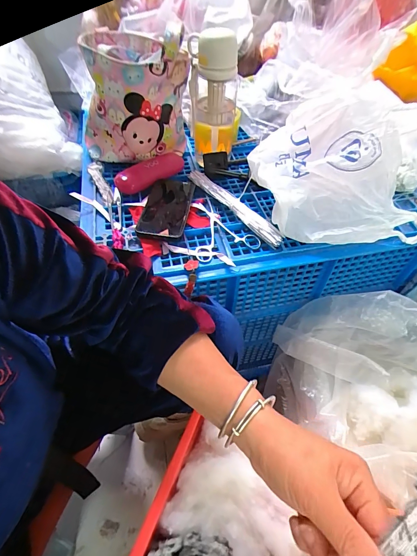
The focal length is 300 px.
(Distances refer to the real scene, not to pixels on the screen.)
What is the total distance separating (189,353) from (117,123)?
0.458 metres

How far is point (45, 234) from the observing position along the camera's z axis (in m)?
0.278

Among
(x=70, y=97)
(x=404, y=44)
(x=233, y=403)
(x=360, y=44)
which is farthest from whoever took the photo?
(x=70, y=97)

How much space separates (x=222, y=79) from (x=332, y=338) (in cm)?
50.2

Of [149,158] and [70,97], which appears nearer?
[149,158]

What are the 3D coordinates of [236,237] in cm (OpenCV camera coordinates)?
(4.8, -6.9, 52.3)

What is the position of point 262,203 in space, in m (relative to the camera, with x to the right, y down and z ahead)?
(0.106, -0.146, 0.600)

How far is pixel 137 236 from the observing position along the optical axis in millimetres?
505

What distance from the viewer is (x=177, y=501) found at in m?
0.386

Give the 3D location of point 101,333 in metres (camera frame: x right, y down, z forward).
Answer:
(-0.121, 0.063, 0.345)

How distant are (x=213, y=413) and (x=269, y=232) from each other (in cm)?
30.4

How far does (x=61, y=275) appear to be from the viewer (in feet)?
0.951

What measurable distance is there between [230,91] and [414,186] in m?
0.402

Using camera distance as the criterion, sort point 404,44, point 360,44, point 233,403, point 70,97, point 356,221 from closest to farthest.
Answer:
point 233,403 → point 356,221 → point 360,44 → point 404,44 → point 70,97

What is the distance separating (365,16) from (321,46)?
108 millimetres

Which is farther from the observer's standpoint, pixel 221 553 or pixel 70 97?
pixel 70 97

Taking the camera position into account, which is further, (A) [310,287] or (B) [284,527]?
(A) [310,287]

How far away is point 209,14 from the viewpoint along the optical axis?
27.96 inches

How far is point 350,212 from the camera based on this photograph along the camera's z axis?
49.2cm

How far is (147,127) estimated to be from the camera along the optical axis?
56.8cm

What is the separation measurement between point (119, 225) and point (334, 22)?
0.542 meters

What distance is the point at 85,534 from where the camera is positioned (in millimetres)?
669

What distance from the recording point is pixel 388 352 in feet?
1.731
